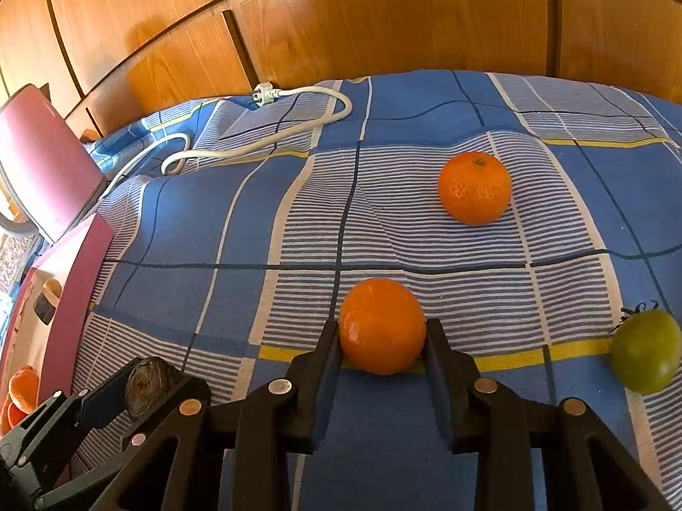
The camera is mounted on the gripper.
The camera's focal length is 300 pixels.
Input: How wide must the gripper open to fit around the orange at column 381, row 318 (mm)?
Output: 31 mm
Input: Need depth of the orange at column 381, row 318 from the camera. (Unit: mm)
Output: 103 mm
